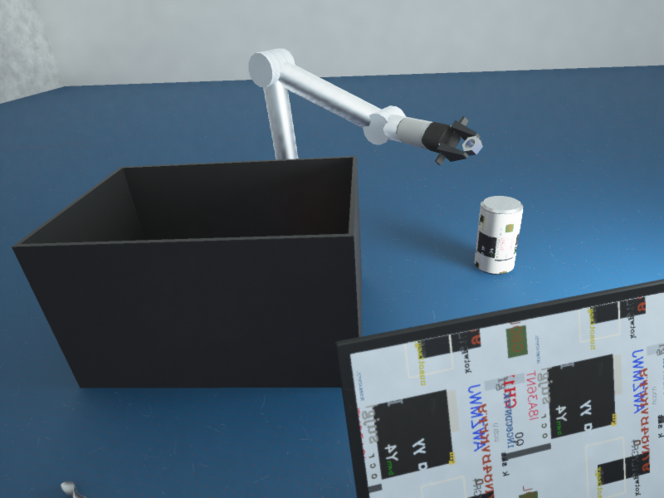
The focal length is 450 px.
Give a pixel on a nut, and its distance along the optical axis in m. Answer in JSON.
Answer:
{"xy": [475, 148], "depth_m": 0.692}

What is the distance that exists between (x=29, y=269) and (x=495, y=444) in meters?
0.518

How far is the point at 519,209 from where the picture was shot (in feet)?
2.351

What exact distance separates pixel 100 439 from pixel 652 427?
574 mm

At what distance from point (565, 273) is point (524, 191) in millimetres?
357

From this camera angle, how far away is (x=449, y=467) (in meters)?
0.360

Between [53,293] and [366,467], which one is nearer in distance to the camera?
[366,467]

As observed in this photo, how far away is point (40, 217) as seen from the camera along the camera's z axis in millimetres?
1125

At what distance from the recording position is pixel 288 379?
0.575m

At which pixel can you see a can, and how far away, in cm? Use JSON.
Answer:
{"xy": [498, 234], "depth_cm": 73.1}

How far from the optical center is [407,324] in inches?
26.61

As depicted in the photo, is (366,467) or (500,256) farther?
(500,256)

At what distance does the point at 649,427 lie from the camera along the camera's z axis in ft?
1.269

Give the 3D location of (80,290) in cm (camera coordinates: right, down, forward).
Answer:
(-29.3, 4.8, 52.3)

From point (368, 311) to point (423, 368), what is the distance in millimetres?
364

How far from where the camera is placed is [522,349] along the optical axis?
356 millimetres

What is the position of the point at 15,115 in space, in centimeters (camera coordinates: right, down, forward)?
(-162.8, -68.5, 230.8)

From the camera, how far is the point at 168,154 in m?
1.524

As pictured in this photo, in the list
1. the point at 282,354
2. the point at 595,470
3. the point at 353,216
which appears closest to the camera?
the point at 595,470
